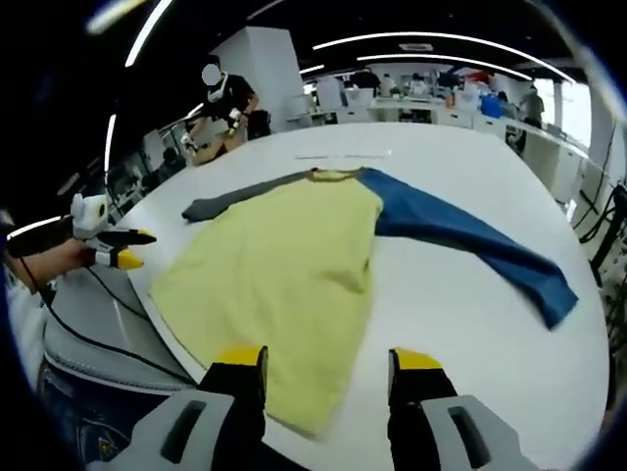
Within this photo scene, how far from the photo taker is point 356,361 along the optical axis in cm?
15.2

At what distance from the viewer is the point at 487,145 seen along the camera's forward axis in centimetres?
50.4

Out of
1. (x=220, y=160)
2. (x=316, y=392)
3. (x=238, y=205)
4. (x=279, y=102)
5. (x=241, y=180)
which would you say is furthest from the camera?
(x=279, y=102)

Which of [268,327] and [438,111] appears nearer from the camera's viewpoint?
[268,327]

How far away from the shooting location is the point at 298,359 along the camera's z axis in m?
0.160

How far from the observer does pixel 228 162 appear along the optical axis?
35.40 inches

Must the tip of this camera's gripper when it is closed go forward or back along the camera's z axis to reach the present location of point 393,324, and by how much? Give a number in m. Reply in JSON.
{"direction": "forward", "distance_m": 0.043}

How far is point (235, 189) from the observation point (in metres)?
0.521

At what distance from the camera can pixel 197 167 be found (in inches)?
46.75

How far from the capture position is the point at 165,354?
172 millimetres

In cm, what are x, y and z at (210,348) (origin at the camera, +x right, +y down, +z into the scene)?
(-12.1, 10.3, 18.1)

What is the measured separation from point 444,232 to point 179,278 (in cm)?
39.8

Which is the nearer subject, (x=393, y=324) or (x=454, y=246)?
(x=393, y=324)

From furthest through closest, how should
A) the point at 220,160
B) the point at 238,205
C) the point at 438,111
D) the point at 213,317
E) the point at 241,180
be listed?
1. the point at 438,111
2. the point at 220,160
3. the point at 241,180
4. the point at 238,205
5. the point at 213,317

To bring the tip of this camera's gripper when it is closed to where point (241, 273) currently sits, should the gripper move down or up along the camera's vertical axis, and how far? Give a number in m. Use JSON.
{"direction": "up", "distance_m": 0.028}

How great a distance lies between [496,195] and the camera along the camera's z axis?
0.925 feet

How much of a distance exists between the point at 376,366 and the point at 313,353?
2.11 inches

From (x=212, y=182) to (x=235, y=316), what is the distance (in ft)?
2.189

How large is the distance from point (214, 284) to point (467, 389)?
308 millimetres

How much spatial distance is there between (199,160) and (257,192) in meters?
1.167

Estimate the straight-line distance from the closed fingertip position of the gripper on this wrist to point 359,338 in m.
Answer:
0.046

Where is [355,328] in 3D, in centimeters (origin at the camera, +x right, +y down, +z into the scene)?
(2.7, 6.6, 17.3)

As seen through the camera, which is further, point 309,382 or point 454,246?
point 454,246

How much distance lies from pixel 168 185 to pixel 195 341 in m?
1.333

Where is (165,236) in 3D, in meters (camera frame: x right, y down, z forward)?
(-0.416, -0.040, 0.428)

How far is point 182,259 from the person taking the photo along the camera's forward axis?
0.322 m

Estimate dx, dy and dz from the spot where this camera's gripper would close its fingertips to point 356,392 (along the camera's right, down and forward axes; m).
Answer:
(0.013, 0.053, 0.005)
